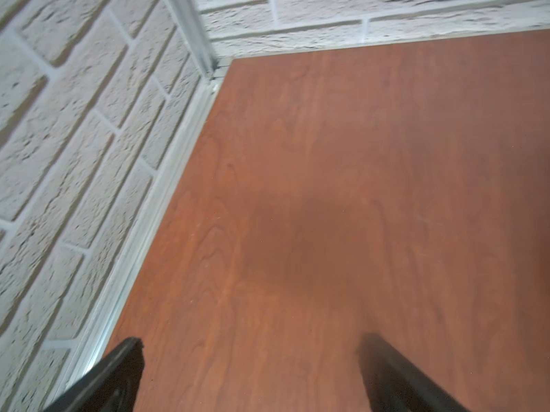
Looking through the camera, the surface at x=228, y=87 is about 16.4 inches away.
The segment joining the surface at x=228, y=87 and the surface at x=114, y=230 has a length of 11.7 inches.
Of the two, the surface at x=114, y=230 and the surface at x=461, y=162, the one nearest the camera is the surface at x=461, y=162.
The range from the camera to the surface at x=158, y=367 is 9.6 inches.
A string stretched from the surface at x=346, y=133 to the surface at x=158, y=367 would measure 13.7 inches.
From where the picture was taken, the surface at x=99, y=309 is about 11.6 inches away.
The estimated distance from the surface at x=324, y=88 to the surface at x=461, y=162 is 7.8 inches.
